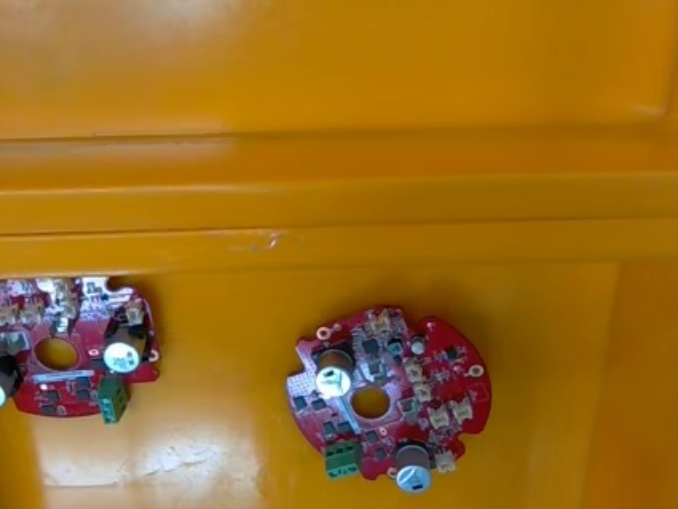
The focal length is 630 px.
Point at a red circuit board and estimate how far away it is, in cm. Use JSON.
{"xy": [445, 386], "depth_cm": 28.0}
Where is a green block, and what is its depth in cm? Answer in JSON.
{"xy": [339, 461], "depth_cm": 29.4}
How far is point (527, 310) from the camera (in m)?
0.282
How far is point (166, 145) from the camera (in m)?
0.247
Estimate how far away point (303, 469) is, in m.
0.310
